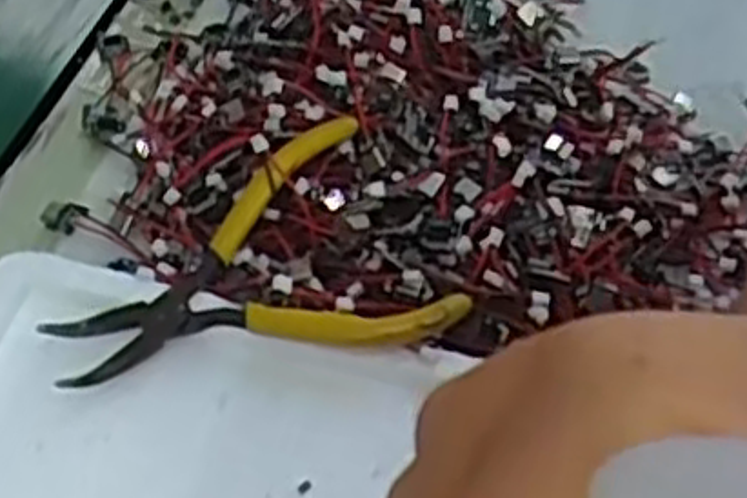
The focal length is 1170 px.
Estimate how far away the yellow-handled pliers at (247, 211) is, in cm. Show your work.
Opposite edges: (38, 329), (357, 120)
Real span across the line of sight ≈ 11.1 cm
Span in the image = √((357 - 38)² + (329 - 120)²) = 381 px
Distance = focal length · real span / span in the image = 1170 · 11.1 / 381 = 34.1 cm
